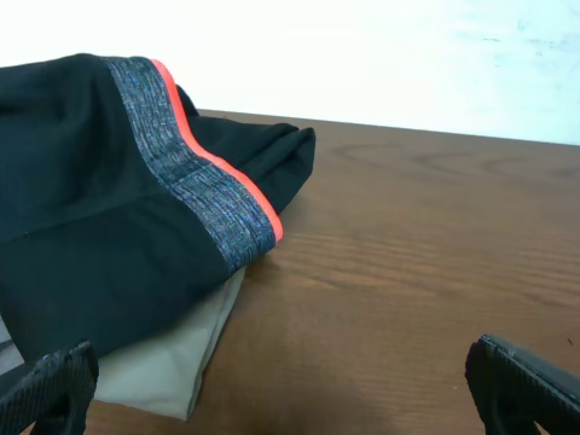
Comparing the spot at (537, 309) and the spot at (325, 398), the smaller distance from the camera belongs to the spot at (325, 398).
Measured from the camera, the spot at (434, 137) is 59.2 cm away.
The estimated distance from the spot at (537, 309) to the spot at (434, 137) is 32.9 cm.
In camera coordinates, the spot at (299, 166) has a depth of 30.6 cm.
